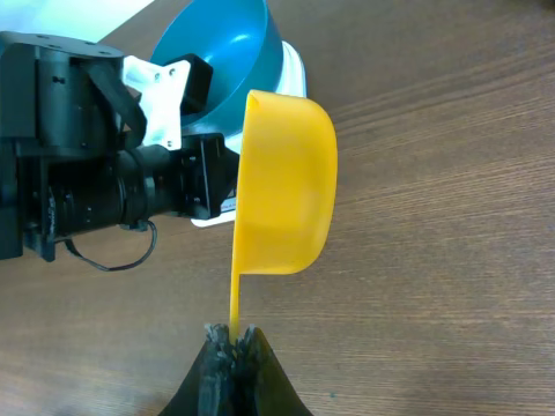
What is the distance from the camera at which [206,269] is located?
41.9 centimetres

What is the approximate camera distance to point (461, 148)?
0.317 meters

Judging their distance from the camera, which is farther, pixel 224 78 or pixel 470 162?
pixel 224 78

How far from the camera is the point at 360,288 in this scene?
1.063ft

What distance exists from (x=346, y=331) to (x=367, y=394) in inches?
1.92

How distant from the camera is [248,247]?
100 mm

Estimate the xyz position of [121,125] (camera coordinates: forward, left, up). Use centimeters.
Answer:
(22.8, 9.8, 5.2)

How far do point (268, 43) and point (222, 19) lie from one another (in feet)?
0.388

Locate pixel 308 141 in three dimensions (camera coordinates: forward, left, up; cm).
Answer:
(10.2, -0.8, 1.8)

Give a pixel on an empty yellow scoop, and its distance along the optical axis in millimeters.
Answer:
[282,184], 99 millimeters

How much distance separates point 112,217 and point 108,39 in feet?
2.199

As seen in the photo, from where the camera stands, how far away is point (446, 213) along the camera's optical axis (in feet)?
1.010

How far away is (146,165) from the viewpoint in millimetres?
264

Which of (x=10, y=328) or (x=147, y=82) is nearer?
(x=147, y=82)

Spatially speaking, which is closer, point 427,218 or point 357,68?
point 427,218

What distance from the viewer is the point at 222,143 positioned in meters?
0.293

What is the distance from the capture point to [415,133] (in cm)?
34.1

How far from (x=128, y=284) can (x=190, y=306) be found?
120 millimetres
